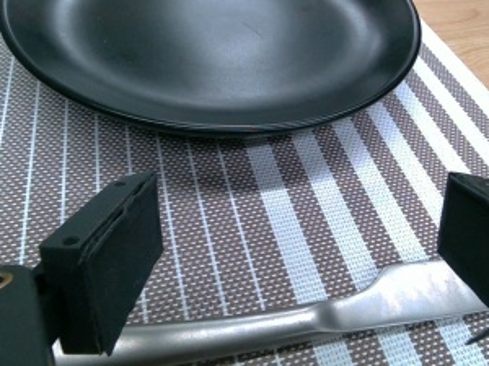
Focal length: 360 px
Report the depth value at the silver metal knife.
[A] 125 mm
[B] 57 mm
A
